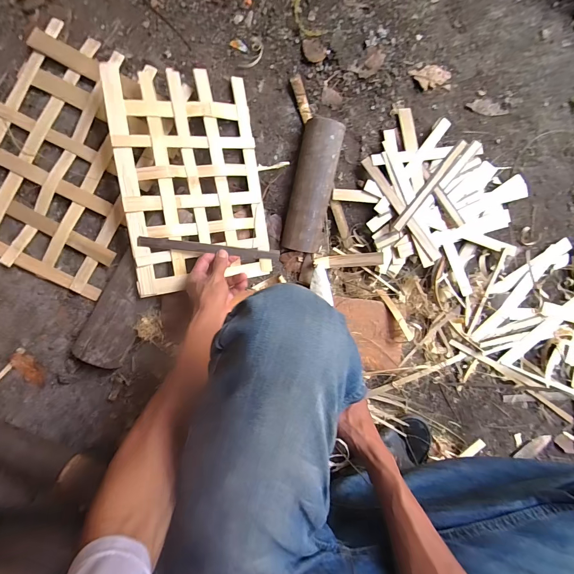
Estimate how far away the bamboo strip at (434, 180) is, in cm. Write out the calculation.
Edge pixels: (465, 141), (394, 230)
Physical size ≈ 21.3 cm
Size in pixels = √((465 - 394)² + (230 - 141)²) = 114 px
Focal length ≈ 320 px
Distance = focal length · physical size / size in pixels = 320 · 21.3 / 114 = 59.8 cm
